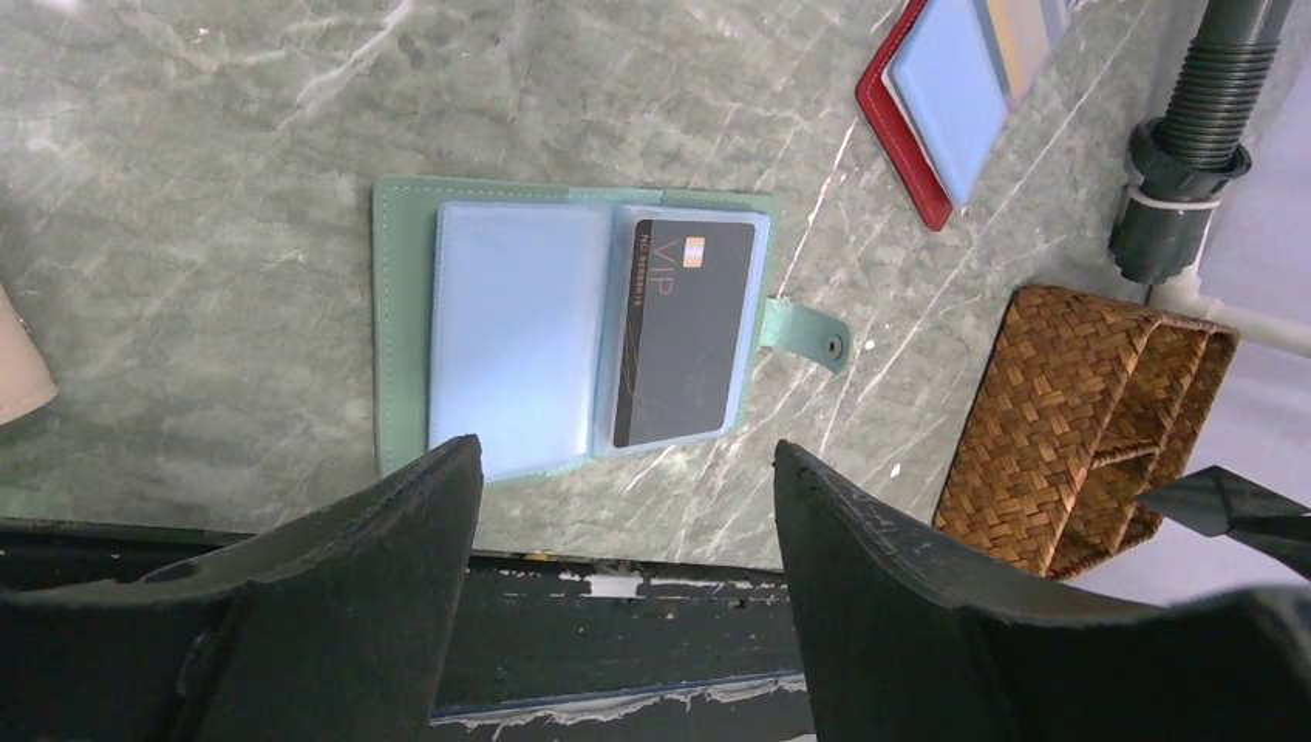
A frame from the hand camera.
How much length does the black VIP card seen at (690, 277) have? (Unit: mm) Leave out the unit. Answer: 85
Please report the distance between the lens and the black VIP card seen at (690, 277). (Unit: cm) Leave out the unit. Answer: 24.4
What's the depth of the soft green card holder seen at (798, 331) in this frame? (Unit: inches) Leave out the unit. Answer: 11.5
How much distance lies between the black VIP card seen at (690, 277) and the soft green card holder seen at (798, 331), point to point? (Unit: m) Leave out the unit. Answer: 0.072
